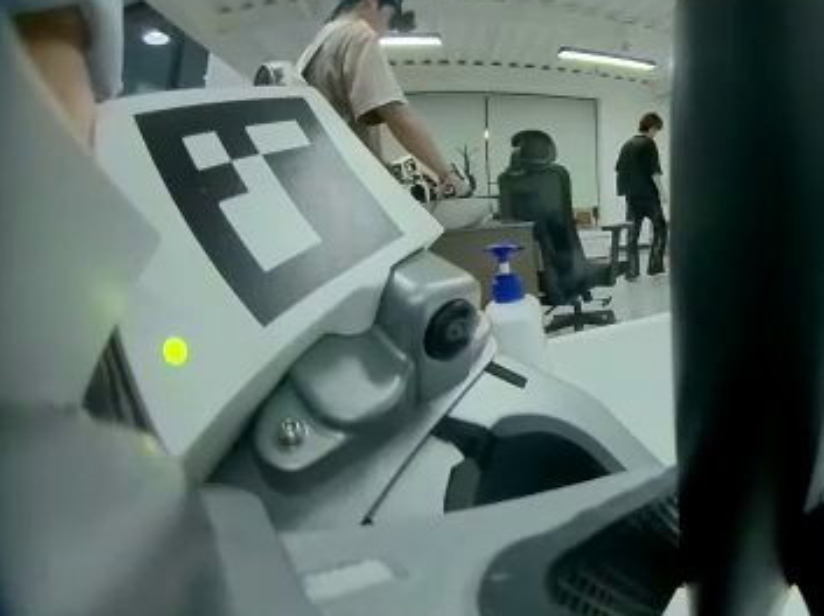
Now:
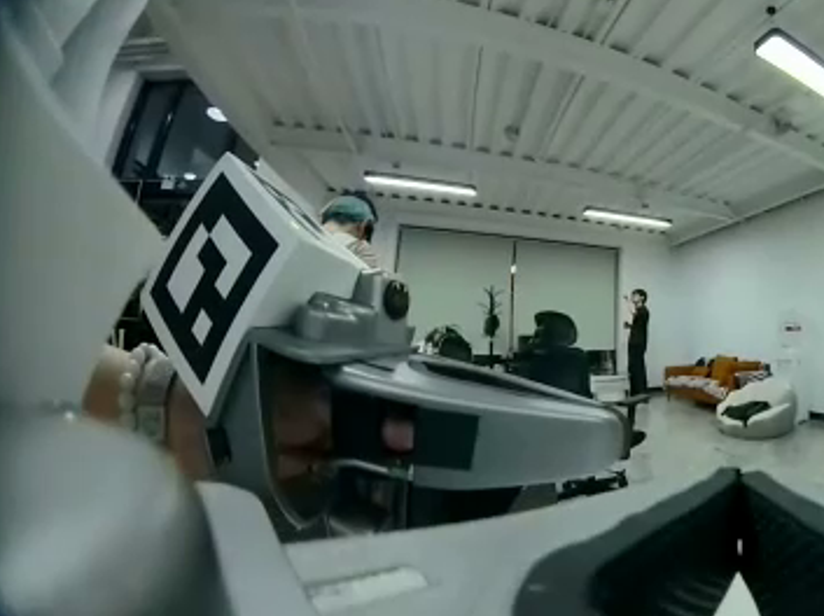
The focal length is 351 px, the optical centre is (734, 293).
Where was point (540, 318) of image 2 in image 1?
[517, 139]
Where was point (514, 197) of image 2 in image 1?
[483, 45]
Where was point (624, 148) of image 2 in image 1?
out of view
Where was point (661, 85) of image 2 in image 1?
out of view
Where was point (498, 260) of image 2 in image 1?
[467, 118]
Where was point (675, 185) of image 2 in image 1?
[660, 21]
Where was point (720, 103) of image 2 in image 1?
out of view
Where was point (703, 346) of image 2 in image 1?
hidden
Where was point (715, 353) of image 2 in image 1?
hidden
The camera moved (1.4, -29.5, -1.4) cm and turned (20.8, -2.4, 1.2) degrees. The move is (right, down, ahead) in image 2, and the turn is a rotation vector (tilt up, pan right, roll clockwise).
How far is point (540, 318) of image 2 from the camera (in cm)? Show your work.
Match in image 1: (517, 139)
Lens distortion: too large to triangulate
Estimated depth: about 179.4 cm
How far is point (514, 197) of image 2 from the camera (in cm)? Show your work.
Match in image 1: (483, 45)
Lens distortion: too large to triangulate
Estimated depth: about 439.3 cm
